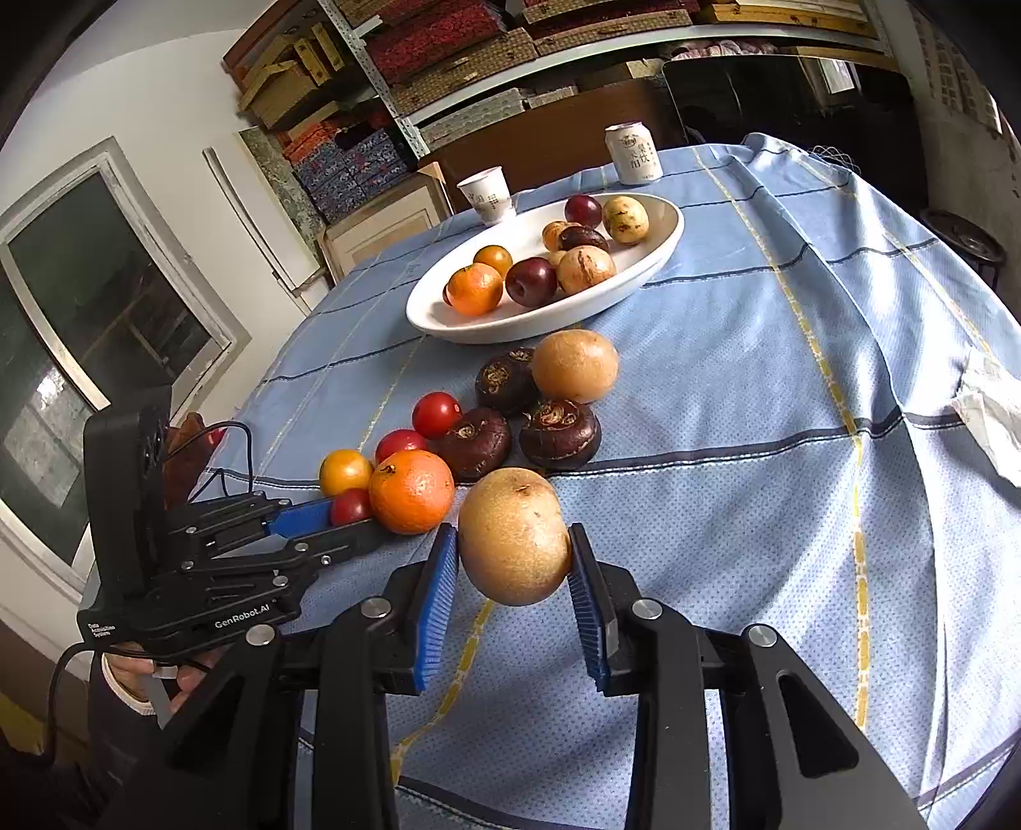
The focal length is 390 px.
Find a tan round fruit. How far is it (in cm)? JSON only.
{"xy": [512, 531], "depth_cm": 10.8}
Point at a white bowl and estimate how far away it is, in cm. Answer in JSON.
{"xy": [519, 234], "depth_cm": 40.3}
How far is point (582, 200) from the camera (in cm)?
34.6
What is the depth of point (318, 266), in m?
1.511
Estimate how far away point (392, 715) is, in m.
0.129
